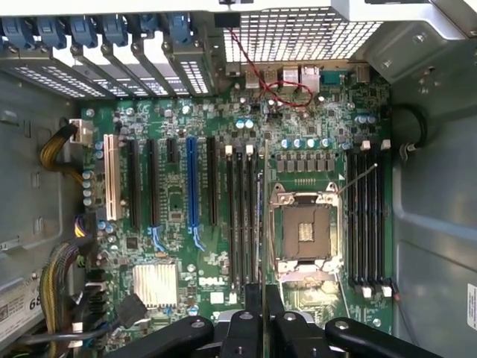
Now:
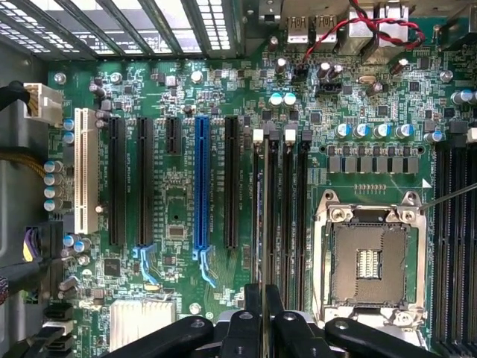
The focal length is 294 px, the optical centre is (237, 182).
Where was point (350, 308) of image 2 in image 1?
[295, 261]
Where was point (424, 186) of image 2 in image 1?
[340, 178]
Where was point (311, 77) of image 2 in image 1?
[264, 108]
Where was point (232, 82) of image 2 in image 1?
[210, 113]
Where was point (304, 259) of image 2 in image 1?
[263, 230]
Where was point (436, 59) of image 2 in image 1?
[344, 95]
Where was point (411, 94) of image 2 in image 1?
[329, 118]
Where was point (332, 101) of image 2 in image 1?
[277, 124]
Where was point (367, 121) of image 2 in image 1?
[302, 137]
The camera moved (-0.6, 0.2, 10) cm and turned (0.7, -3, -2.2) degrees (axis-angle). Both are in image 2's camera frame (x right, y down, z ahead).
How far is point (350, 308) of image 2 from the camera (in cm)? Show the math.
In image 1: (295, 261)
Lens distortion: small
Corrected for the turn = (295, 261) rotated by (-0.7, 3, 2.2) degrees = (308, 268)
Shift in x = 308 - 350 = -42 px
Pixels from centre = 308 - 237 = 71 px
Depth = (focal length * move right - pixels from centre * move ahead) / shift = (294 * (-0.6) - 71 * 10) / (-42) = (-176.4 - 710) / (-42) = -886.4 / (-42) = 21.1 cm
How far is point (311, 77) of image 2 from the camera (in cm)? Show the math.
In image 1: (264, 108)
Lens distortion: small
Corrected for the turn = (264, 108) rotated by (-0.7, 3, 2.2) degrees = (282, 113)
Shift in y = 113 - 77 = 36 px
Pixels from centre = 113 - 182 = -69 px
Depth = (focal length * move down - pixels from centre * move ahead) / shift = (294 * 0.2 - (-69) * 10) / 36 = (58.8 - (-690)) / 36 = 748.8 / 36 = 20.8 cm
